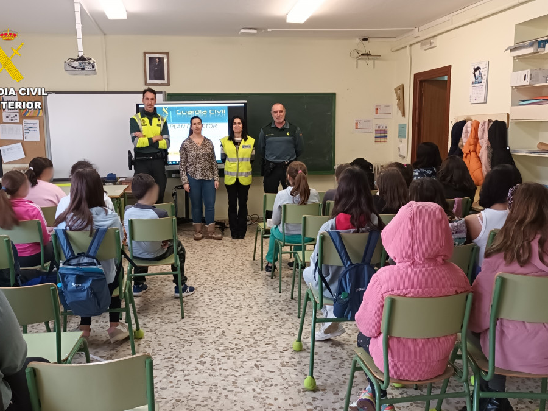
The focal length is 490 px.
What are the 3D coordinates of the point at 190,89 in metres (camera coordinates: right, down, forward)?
(-1.18, -1.63, 6.88)

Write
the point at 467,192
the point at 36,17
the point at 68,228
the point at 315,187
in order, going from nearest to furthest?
the point at 68,228
the point at 467,192
the point at 36,17
the point at 315,187

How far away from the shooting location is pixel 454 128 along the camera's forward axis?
564cm

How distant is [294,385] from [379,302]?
3.19 feet

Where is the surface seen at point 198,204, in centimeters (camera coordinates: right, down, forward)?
(-95, -1, 615)

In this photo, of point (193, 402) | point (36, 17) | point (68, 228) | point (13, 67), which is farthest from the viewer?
point (13, 67)

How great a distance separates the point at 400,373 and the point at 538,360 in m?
0.54

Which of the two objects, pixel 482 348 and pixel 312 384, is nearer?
pixel 482 348

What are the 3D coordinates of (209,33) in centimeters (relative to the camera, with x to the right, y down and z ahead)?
(-89, -234, 666)

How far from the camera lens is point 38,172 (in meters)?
4.02

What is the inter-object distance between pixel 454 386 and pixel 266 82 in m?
5.34

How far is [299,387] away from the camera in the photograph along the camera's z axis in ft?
8.32

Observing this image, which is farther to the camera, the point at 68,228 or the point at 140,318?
the point at 140,318

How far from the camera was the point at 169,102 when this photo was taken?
6597 mm

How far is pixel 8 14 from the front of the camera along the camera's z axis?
17.4 ft

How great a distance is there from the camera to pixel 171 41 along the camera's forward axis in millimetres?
6738

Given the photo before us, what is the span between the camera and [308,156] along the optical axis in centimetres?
734

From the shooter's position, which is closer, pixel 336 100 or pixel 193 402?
pixel 193 402

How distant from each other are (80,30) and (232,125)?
95.4 inches

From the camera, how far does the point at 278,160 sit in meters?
6.42

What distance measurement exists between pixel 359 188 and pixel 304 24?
4.21 m

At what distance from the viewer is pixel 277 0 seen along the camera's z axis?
500cm

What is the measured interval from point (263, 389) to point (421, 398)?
0.91m
